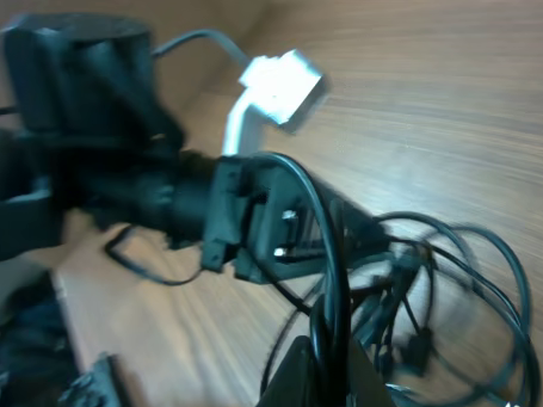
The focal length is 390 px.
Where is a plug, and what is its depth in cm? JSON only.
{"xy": [414, 352], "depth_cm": 32.3}
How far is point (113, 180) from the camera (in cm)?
22.9
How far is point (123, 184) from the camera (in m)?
0.23
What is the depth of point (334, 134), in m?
0.54
